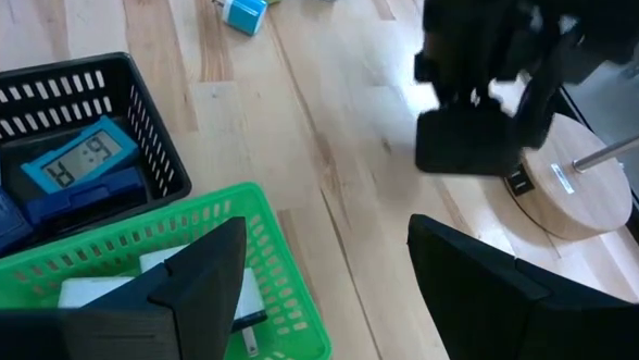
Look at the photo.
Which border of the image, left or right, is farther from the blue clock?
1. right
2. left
1

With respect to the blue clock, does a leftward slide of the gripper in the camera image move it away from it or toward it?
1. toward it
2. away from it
1

